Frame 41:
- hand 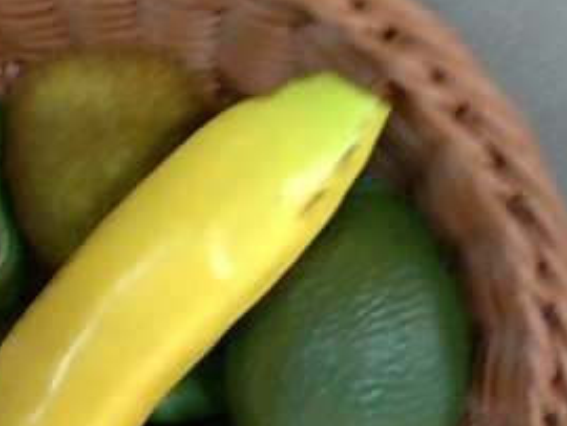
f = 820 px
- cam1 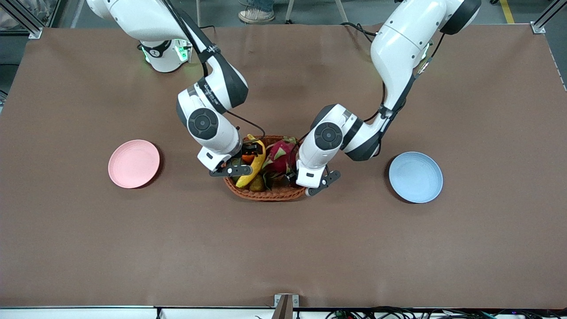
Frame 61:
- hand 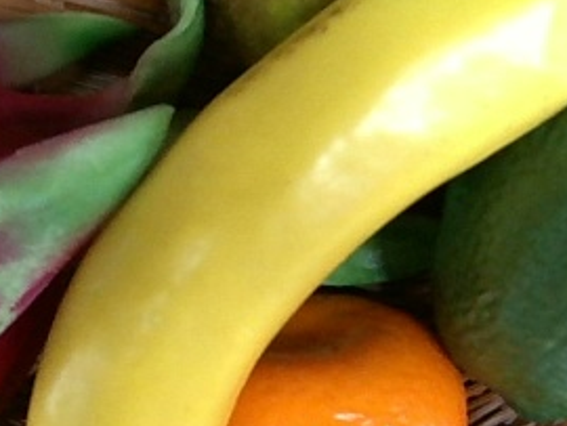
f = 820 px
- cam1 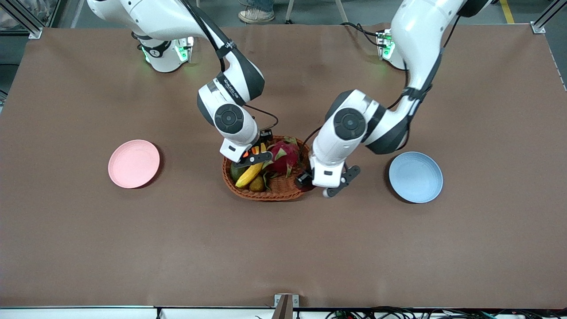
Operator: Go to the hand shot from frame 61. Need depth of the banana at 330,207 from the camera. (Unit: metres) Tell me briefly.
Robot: 0.144m or so.
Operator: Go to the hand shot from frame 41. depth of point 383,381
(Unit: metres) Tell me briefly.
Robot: 0.195m, roughly.
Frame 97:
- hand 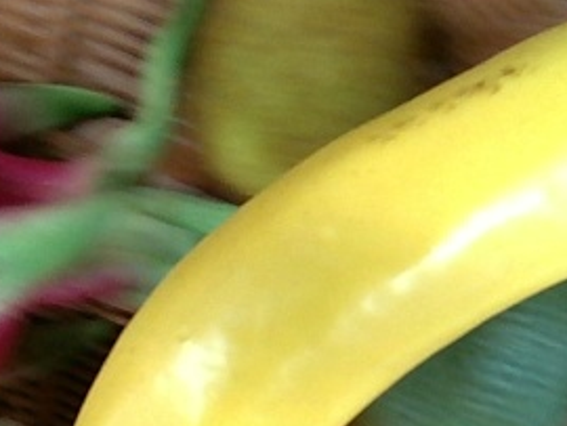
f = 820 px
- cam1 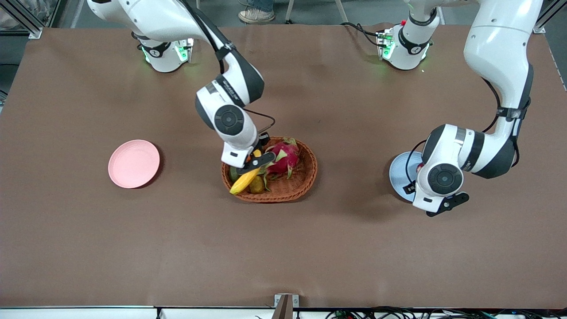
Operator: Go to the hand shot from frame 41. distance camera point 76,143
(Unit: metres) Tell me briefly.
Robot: The depth is 0.209m.
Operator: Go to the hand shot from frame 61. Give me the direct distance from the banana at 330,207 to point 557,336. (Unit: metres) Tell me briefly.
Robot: About 0.056m apart.
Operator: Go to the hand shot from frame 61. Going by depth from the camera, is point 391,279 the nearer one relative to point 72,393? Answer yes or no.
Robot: No
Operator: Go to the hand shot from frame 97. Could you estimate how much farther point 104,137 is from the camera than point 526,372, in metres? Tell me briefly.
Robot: Depth difference is 0.062m.
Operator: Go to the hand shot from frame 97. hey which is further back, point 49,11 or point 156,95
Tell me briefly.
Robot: Point 49,11, I'd say.
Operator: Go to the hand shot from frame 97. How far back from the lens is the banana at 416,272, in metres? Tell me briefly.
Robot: It's roughly 0.111m from the lens.
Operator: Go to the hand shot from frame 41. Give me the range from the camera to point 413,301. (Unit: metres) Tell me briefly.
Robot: Looks like 0.198m.
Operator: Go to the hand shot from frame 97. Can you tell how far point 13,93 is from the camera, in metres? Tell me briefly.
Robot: Depth: 0.245m.
